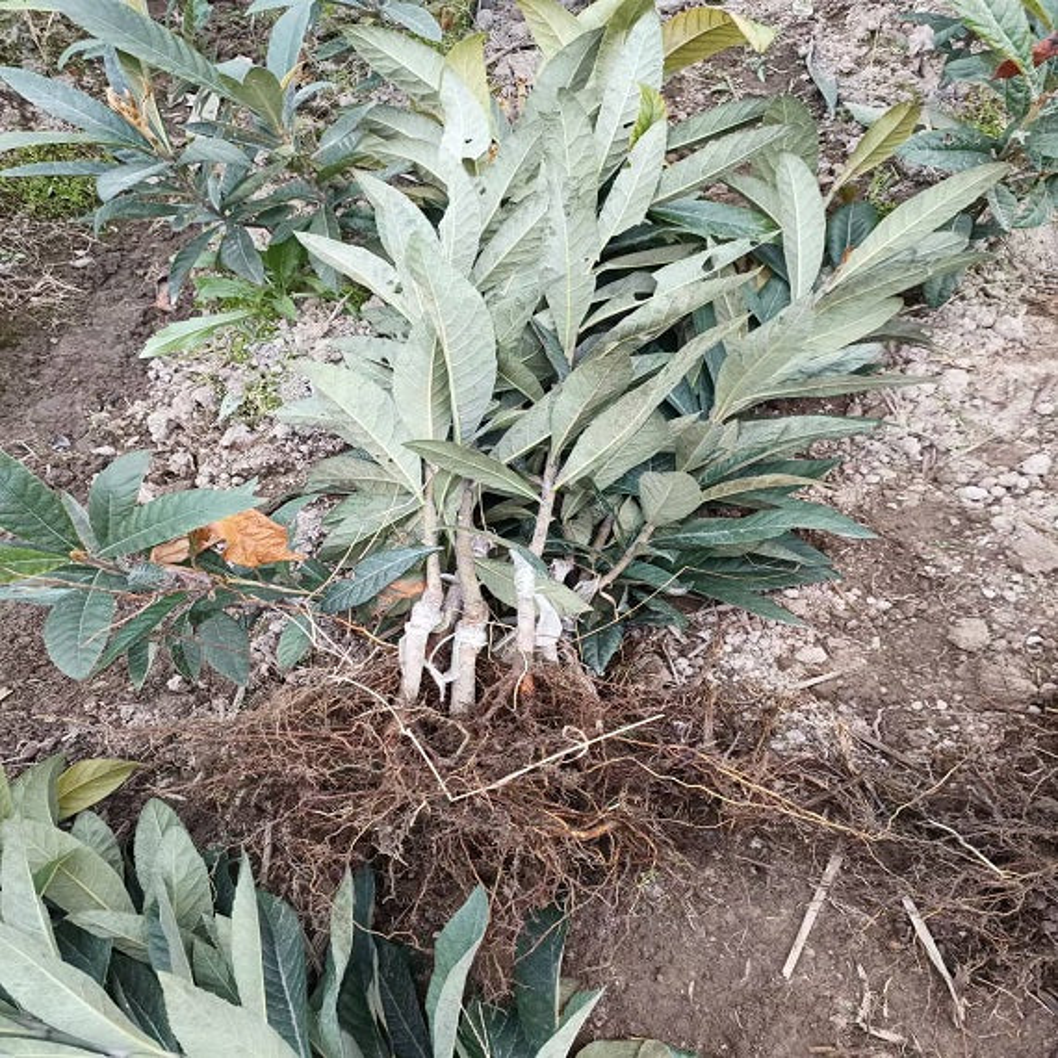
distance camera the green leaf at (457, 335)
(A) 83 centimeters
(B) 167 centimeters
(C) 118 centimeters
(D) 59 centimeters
C
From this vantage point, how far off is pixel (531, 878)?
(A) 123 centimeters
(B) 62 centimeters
A
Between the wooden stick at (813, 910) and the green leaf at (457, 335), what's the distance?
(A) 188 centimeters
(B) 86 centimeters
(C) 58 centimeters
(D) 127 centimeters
C
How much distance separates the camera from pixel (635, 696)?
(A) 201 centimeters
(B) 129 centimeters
B
